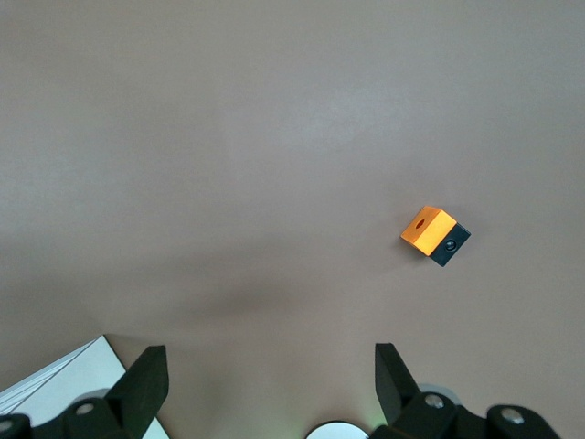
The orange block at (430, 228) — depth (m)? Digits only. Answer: 0.565
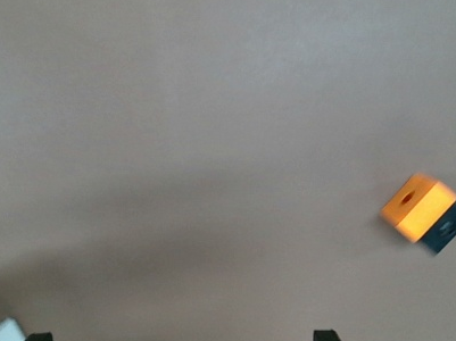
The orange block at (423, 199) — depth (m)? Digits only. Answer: 0.543
